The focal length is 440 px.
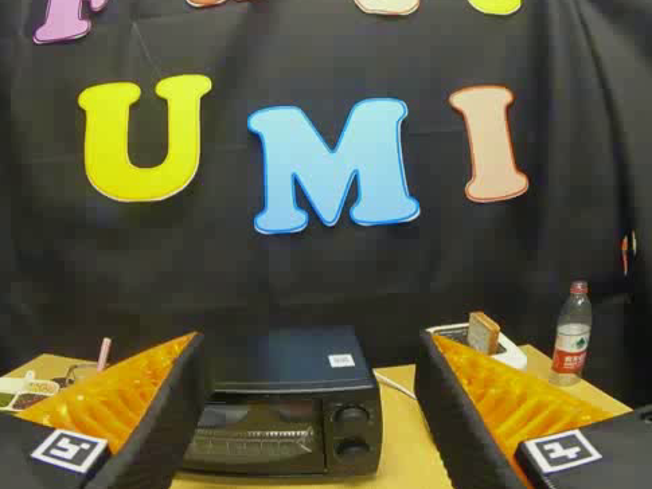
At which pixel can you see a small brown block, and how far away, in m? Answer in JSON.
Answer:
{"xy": [484, 331], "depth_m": 0.597}

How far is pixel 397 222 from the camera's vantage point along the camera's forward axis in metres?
0.931

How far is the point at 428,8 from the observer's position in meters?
0.929

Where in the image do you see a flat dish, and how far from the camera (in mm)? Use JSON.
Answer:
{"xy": [19, 392], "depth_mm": 632}

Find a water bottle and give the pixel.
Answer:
(572,333)

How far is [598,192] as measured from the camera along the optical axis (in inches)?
34.88

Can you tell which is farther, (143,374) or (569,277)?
(569,277)

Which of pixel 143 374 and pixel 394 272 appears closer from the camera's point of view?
pixel 143 374

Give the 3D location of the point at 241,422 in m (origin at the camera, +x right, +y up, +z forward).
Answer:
(-0.094, -0.238, 0.463)

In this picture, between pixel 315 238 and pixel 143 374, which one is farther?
pixel 315 238

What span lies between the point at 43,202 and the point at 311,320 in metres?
0.682

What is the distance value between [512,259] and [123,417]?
985 mm

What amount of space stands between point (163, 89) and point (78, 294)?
0.575m

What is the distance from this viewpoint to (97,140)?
0.883m

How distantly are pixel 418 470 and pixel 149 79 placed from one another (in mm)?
1015

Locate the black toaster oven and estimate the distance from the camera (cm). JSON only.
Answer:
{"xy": [288, 402], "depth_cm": 45.6}

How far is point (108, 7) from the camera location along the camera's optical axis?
34.47 inches

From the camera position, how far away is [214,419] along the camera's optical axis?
46.1 cm

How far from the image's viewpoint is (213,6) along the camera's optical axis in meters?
0.901

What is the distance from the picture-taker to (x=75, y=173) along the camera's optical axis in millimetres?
879

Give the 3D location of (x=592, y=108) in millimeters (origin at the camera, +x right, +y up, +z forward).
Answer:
(645, 345, 871)
